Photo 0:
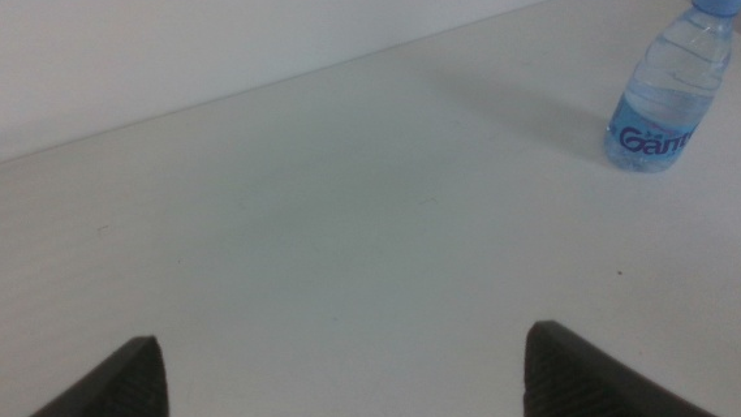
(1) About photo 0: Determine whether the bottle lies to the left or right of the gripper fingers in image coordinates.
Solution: right
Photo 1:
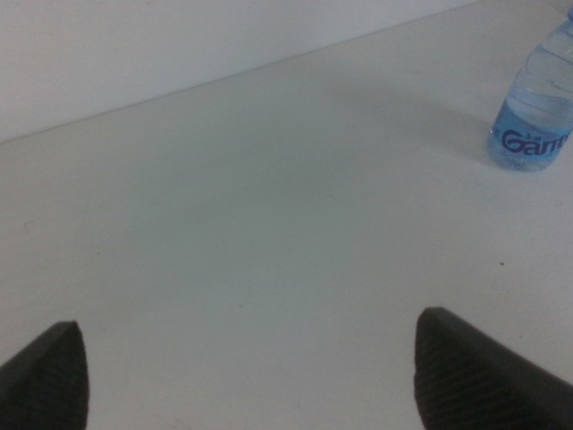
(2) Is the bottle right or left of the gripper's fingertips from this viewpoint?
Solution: right
